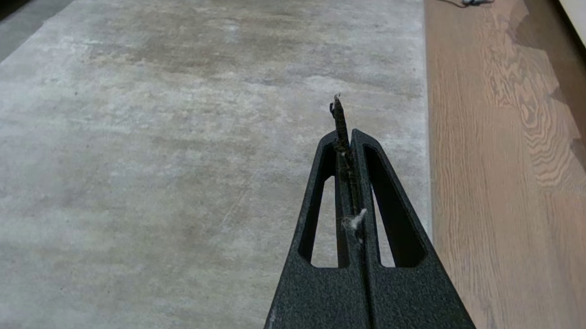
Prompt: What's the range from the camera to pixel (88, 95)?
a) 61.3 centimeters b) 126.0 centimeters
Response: b)

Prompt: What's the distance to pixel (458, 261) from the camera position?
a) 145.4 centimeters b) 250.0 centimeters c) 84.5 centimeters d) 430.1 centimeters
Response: c)

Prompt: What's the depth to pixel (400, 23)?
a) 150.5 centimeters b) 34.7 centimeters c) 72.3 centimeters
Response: a)

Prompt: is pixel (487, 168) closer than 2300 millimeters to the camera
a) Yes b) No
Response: a)

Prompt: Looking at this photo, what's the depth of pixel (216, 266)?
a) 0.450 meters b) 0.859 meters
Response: b)

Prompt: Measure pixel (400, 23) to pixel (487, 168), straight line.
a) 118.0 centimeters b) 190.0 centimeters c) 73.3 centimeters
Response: c)

